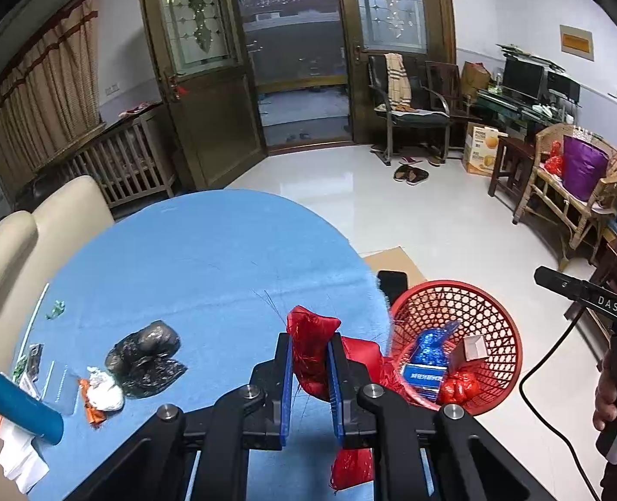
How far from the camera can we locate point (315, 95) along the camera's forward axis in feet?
7.944

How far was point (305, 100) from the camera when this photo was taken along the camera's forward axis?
246.7 centimetres

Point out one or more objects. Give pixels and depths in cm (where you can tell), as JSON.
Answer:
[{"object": "crumpled red plastic bag", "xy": [312, 344], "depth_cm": 11.6}, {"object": "cream sofa", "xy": [47, 218]}, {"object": "red mesh basket", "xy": [496, 322]}, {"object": "white wad", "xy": [105, 393], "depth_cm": 23.6}, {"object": "blue bottle", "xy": [4, 397]}, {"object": "orange scrap", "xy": [92, 413]}]

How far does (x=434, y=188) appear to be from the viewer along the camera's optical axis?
5.721 ft

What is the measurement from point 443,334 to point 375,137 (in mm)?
2482

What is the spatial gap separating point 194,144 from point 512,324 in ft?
6.623

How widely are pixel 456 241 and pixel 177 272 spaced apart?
1.351 m

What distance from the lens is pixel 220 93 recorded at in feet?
5.729

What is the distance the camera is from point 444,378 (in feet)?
1.161

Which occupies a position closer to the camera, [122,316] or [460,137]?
[122,316]

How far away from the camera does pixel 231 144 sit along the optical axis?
6.748 feet

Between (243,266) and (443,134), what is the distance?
225.5 centimetres

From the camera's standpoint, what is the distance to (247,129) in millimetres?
2184

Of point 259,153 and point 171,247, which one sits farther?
point 259,153

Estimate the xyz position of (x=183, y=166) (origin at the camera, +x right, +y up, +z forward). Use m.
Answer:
(-0.985, 0.685, 1.873)

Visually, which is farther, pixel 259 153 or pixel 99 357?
pixel 259 153

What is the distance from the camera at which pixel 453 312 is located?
421mm

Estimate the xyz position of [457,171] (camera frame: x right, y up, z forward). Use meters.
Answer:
(1.274, 0.700, 1.953)
